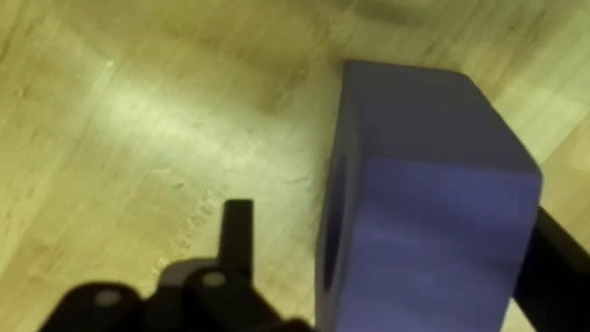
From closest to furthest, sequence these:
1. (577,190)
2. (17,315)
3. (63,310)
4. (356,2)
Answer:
(63,310) < (356,2) < (577,190) < (17,315)

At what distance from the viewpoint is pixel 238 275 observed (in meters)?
0.123

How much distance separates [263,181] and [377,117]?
0.243 feet

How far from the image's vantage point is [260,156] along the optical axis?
0.213m

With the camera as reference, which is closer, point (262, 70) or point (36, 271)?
point (262, 70)

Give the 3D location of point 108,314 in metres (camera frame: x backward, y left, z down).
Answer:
(-0.106, 0.031, 0.025)

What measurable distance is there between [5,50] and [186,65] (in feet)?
0.191

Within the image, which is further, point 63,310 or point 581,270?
point 581,270

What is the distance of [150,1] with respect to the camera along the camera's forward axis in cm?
19.4

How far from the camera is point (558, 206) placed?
217mm

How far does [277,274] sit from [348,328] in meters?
0.089

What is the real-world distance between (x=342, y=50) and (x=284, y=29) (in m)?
0.019

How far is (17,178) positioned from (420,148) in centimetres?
14.9

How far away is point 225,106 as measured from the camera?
0.679 ft

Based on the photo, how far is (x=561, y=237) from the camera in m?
0.145

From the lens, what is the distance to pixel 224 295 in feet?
0.377

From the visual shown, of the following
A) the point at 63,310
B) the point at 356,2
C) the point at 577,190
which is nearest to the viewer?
the point at 63,310

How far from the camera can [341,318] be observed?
144 mm

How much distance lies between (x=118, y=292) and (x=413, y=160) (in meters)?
0.061

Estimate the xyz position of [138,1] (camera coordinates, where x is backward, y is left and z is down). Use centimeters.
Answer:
(-19.4, 4.8, -5.0)

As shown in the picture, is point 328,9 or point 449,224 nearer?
point 449,224

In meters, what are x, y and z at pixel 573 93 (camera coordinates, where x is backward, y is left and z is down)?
(-0.202, -0.085, -0.022)

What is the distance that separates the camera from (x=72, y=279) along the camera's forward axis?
23.5 centimetres
